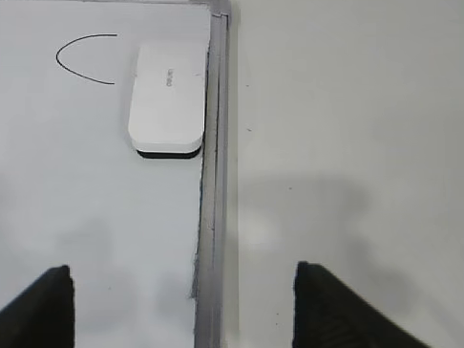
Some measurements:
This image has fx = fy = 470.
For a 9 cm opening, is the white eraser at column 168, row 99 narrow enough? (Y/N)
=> Y
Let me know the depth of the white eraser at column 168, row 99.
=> The depth is 39.6 cm.
